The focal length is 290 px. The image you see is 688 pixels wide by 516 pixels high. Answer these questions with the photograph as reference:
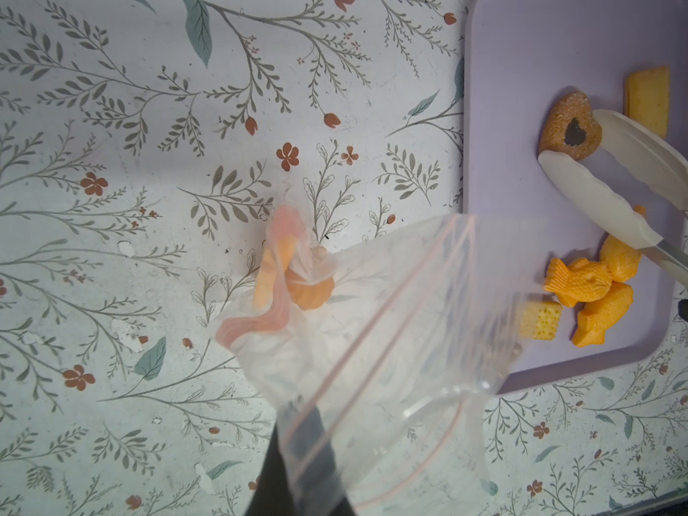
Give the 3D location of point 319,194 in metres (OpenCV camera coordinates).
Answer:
(-0.019, -0.043, 0.207)

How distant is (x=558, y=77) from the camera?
0.798ft

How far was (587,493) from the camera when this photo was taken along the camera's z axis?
348mm

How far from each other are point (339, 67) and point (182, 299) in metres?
0.185

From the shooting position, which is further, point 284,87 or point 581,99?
point 581,99

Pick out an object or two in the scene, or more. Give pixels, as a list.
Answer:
- resealable bag (382,339)

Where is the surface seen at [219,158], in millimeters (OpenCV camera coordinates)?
(-84, -62, 183)

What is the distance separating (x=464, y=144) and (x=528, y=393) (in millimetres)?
226

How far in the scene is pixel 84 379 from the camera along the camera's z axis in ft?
0.591

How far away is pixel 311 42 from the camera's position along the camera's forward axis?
0.189m

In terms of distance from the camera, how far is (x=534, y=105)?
242 millimetres

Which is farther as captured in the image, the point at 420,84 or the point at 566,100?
the point at 566,100

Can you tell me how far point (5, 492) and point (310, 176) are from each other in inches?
12.04

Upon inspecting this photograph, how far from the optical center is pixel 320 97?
0.196 m

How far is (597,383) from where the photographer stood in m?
0.320

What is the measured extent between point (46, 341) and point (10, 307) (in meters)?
0.029

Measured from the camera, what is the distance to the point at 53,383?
17.4cm
